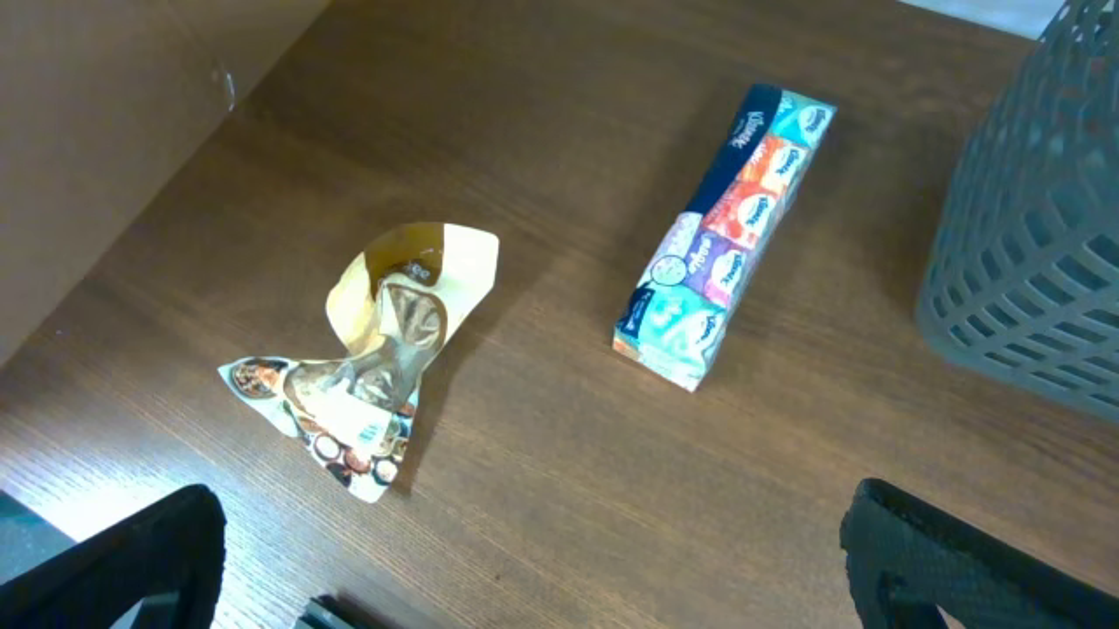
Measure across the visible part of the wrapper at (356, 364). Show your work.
Actual size ≈ 20.0 cm
Edge pixels: (294, 438), (470, 230)
Size in the image = √((470 - 294)² + (438 - 230)²) = 272 px
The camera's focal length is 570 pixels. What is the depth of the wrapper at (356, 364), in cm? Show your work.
Distance = focal length · actual size / size in the image = 570 · 20.0 / 272 = 41.9 cm
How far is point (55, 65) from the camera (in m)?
0.424
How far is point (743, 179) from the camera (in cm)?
44.3
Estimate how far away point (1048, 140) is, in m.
0.311
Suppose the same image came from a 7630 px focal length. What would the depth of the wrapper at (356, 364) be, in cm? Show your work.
Distance = focal length · actual size / size in the image = 7630 · 20.0 / 272 = 561.0 cm
